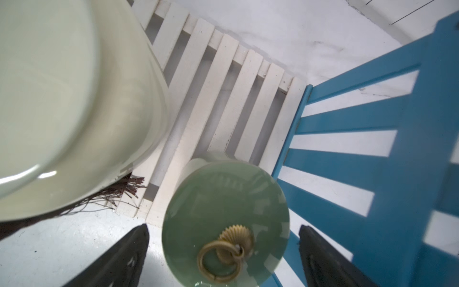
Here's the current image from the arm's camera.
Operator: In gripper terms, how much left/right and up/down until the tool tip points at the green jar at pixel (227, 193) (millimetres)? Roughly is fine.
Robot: 1 millimeter to the right, then 27 millimeters up
